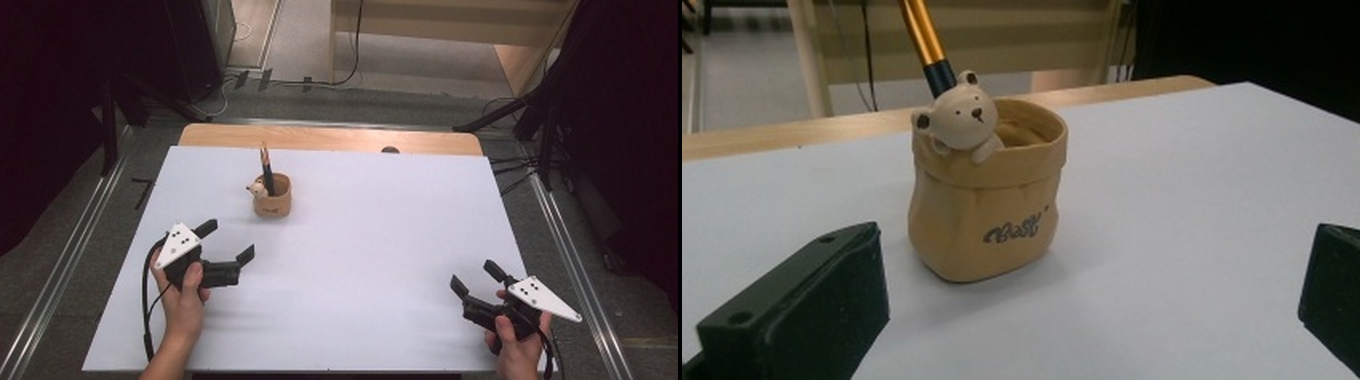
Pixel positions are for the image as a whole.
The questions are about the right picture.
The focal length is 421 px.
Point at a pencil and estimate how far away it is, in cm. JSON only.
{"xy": [924, 39], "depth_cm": 21.5}
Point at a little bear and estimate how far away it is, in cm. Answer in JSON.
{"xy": [959, 118], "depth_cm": 16.6}
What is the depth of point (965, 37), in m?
1.542
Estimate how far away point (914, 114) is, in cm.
16.9
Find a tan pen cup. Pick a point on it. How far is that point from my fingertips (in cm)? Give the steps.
Where the fingertips would meet: pixel (1084, 259), depth ~ 11.4 cm
Tan pen cup: pixel (984, 197), depth ~ 19.4 cm
Forward = object depth - fingertip depth = 19.4 - 11.4 = 8.0 cm
Right of the fingertips ~ -4.0 cm
Down from the fingertips ~ -2.3 cm
Total distance = sqrt(forward**2 + right**2 + down**2) = sqrt(8.0**2 + (-4.0)**2 + (-2.3)**2) = 9.2 cm
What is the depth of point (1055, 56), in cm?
178.6
